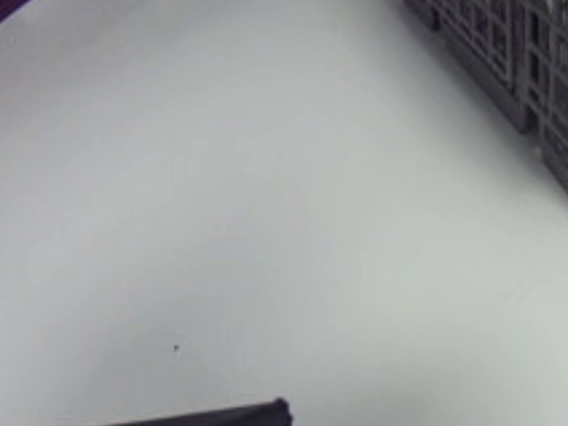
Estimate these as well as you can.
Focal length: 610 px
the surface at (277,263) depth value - 28.2 cm
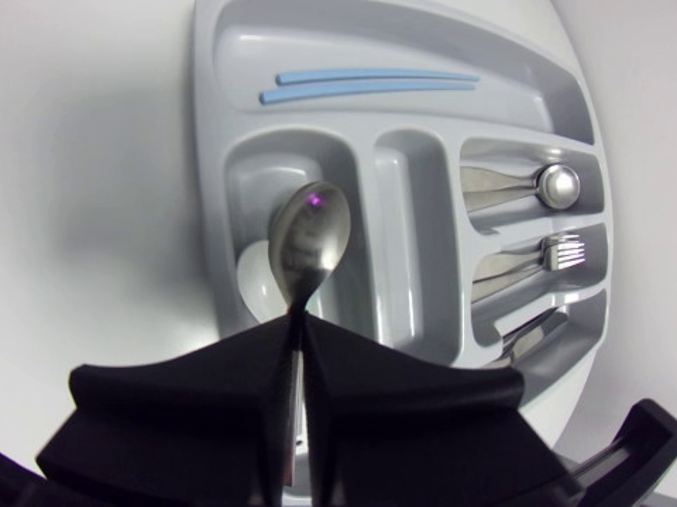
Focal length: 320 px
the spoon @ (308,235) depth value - 11.0 cm
